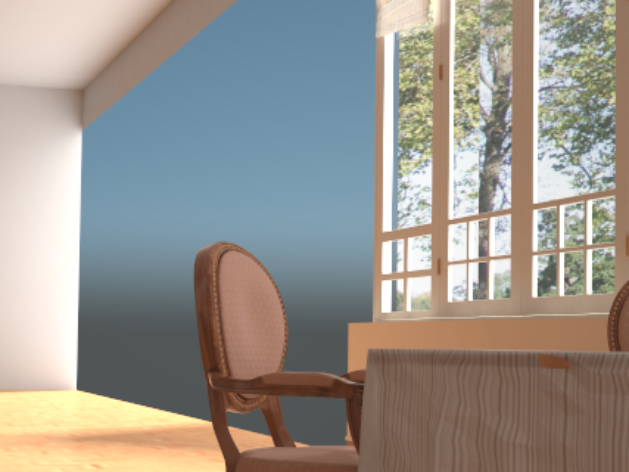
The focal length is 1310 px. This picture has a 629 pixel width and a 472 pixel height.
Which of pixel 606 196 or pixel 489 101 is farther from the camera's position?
pixel 489 101

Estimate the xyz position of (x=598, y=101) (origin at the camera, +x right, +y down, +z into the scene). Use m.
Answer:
(1.15, -0.54, 5.43)

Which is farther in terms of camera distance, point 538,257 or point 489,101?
point 489,101

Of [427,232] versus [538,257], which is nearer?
[538,257]

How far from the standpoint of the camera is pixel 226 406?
119 inches

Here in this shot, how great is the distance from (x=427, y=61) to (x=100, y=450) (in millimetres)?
3084

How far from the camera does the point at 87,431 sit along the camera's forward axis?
954cm

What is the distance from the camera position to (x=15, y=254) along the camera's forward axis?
16.9m

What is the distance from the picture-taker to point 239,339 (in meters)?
3.05

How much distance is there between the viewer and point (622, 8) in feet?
17.3

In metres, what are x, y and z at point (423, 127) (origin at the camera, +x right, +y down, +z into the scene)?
(0.57, -0.57, 7.00)

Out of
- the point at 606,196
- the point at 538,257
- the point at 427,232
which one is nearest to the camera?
the point at 606,196

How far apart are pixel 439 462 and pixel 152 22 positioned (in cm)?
1157

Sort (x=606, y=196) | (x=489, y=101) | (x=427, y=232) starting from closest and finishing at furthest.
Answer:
(x=606, y=196), (x=489, y=101), (x=427, y=232)

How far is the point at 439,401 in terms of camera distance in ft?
8.19

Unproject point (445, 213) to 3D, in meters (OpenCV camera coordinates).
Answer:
(0.66, -0.11, 6.69)

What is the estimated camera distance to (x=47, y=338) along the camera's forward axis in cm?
1696

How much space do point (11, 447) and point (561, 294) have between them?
3.92 m

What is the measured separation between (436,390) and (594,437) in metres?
0.31

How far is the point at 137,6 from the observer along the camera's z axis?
1304cm

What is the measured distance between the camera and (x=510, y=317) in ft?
19.7

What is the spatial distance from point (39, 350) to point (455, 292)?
11.3m

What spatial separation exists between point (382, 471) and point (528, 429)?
30cm
